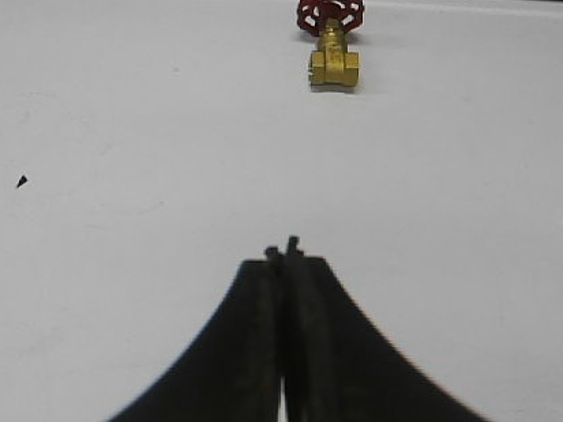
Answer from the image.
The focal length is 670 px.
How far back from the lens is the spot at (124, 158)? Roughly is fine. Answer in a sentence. Measured from the camera, the spot at (124, 158) is 43 cm away.
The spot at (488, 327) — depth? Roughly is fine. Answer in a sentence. The estimated depth of the spot at (488, 327) from the camera is 37 cm.
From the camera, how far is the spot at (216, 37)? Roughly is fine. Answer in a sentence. The spot at (216, 37) appears at a camera distance of 51 cm.
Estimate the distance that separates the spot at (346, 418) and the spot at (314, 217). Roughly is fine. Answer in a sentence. A string stretched from the spot at (346, 418) to the spot at (314, 217) would measure 34 cm.
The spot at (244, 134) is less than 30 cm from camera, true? No
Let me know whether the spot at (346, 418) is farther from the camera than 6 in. No
